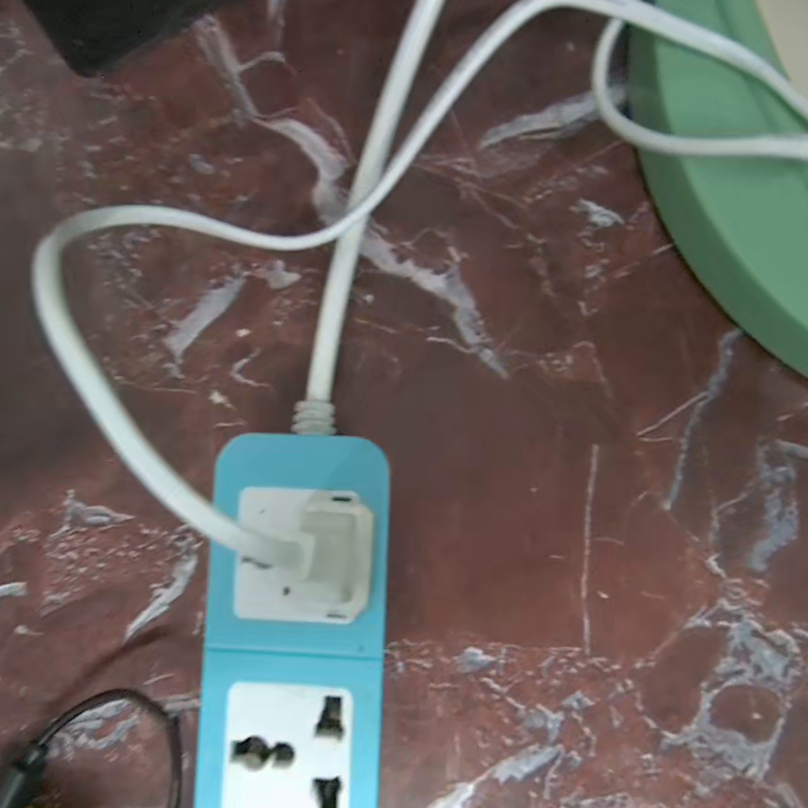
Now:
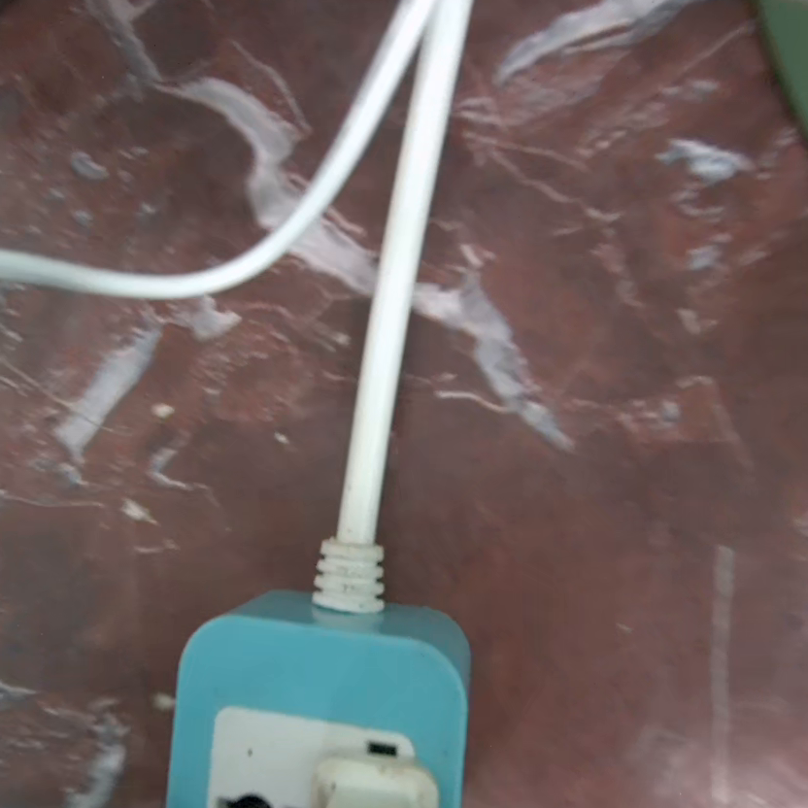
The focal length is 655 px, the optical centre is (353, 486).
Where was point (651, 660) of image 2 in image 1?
[548, 511]
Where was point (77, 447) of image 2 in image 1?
[178, 351]
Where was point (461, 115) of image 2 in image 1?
[454, 167]
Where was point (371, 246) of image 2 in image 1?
[391, 240]
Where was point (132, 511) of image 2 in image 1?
[216, 398]
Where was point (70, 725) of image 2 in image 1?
[158, 541]
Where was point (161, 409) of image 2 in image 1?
[241, 331]
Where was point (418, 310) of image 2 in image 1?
[419, 284]
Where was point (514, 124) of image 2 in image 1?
[486, 177]
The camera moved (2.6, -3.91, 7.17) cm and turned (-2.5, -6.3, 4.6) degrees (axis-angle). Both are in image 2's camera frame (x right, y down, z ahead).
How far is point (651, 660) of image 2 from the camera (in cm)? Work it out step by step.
Match in image 1: (548, 511)
Lens distortion: small, but non-square pixels can throw off triangulation
Depth by eye ≈ 12.8 cm
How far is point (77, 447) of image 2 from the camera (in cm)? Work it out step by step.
Match in image 1: (178, 351)
Lens distortion: small, but non-square pixels can throw off triangulation
Depth by eye ≈ 15.1 cm
